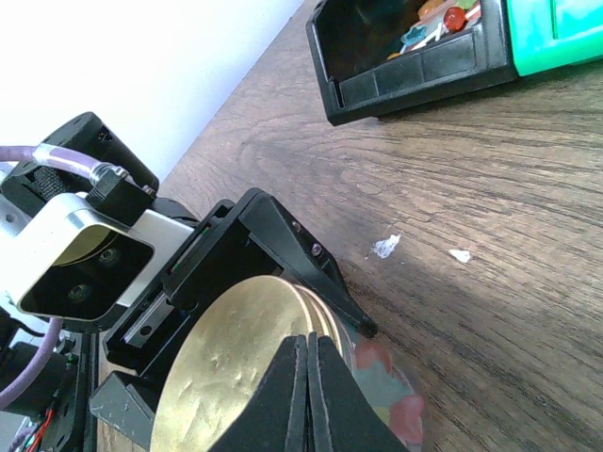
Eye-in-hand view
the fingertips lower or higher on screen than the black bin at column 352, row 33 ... lower
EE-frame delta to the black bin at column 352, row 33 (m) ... right 0.034, up 0.086, forward 0.231
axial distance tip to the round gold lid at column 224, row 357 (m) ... 0.030
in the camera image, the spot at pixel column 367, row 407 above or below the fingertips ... below
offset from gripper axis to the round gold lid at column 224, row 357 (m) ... left 0.030, down 0.030
